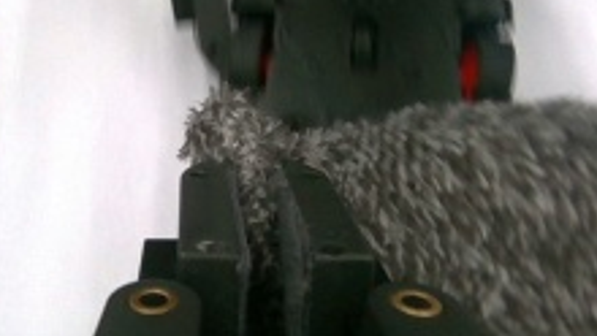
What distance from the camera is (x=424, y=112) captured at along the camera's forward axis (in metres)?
0.122

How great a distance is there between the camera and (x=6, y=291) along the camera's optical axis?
153mm

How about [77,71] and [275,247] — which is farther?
[77,71]

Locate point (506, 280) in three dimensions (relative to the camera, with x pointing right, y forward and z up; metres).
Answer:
(0.031, 0.099, -0.017)

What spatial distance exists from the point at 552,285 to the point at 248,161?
0.172ft

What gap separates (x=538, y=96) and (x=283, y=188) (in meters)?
0.117

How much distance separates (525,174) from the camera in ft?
0.342

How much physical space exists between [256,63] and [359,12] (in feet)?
0.091

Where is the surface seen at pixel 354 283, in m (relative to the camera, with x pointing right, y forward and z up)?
(0.006, 0.075, -0.014)

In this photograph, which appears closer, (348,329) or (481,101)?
(348,329)

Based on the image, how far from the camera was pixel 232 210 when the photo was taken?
0.279 feet

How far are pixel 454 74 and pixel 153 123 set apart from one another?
0.086 m

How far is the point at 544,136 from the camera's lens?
0.365 ft

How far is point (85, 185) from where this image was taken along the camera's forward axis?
0.167 metres

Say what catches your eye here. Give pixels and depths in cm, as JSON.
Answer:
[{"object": "fuzzy grey cloth", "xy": [565, 245], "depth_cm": 10.1}]

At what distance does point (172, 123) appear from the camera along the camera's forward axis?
0.177 metres

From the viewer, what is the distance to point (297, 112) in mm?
134

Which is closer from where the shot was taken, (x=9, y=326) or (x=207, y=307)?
(x=207, y=307)
